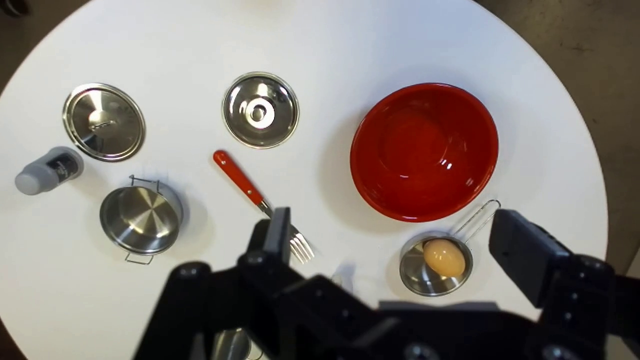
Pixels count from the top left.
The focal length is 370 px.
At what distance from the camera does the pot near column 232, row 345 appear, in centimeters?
48.8 centimeters from the camera.
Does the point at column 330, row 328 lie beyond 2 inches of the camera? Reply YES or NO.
YES.
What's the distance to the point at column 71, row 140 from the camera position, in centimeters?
45.8 centimeters, roughly.
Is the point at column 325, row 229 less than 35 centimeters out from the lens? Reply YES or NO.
NO.
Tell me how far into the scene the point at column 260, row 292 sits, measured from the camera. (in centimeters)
It's about 10.3 centimeters away.
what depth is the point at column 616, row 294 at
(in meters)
About 0.111 meters.
